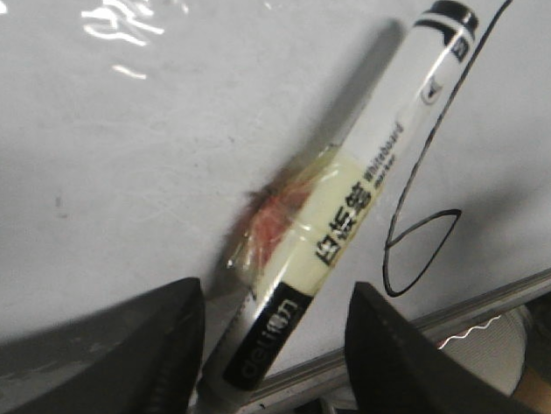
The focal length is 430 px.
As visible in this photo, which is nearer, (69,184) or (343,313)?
(69,184)

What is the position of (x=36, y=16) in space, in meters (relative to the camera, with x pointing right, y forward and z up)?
(-0.039, 0.071, 0.032)

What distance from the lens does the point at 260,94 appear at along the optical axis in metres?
0.102

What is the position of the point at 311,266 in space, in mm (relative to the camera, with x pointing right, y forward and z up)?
(8, 100, -14)

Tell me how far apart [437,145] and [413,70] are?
6.9 centimetres

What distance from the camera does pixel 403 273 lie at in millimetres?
191

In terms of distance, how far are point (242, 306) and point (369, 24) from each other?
7.8 centimetres

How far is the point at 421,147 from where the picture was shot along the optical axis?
15.2cm

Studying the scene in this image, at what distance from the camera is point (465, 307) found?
0.246 metres

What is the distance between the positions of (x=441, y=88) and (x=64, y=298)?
3.86 inches

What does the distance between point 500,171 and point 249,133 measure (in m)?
0.140

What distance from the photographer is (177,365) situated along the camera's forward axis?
0.291 feet

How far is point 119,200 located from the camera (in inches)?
3.77

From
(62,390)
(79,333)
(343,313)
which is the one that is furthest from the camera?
(343,313)

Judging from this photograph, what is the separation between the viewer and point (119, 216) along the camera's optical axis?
0.321 feet

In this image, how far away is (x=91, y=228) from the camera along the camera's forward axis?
0.313 ft

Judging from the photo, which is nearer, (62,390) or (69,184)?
(62,390)

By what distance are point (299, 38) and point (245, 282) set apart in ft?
0.227

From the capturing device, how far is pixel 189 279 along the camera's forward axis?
4.32 inches

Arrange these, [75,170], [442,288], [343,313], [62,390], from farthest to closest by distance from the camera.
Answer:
[442,288] > [343,313] > [75,170] > [62,390]

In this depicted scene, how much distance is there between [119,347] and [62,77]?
0.050 meters

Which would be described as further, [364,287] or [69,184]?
[364,287]

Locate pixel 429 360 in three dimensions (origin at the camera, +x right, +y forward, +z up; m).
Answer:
(0.028, 0.079, -0.027)
